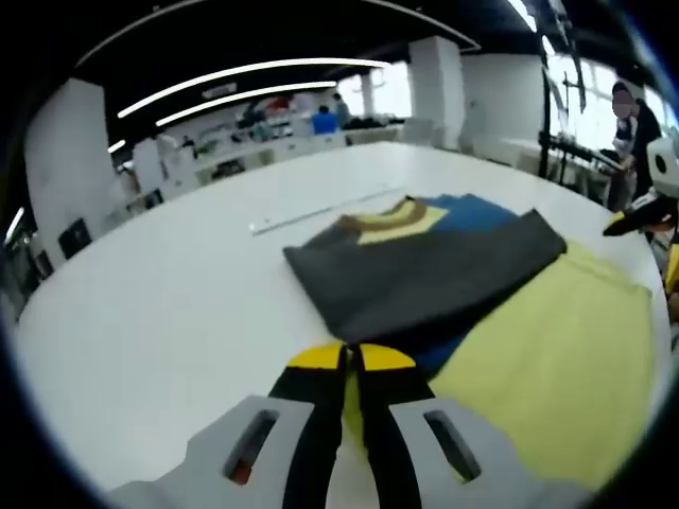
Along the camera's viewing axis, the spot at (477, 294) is 15.9 cm out.
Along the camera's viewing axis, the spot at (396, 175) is 48.6 cm out.
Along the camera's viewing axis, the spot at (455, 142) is 338.8 cm out.
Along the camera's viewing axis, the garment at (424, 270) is 19.3 cm out.
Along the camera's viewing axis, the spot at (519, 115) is 254.0 cm out.
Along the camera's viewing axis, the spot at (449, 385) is 10.8 cm out.
